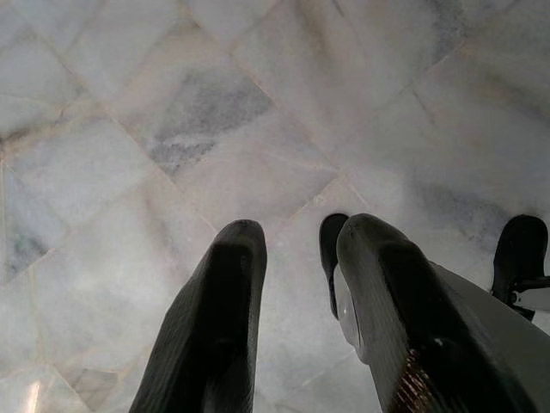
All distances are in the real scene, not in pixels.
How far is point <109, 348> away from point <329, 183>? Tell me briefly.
Straight-line distance, point <109, 348> to point <329, 183>: 0.554m.

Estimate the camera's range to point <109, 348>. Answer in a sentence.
Point <109, 348> sits 0.712m from the camera.

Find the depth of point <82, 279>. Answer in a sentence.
The depth of point <82, 279> is 0.715m.

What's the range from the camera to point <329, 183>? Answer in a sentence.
By my estimate, point <329, 183> is 0.649m from the camera.

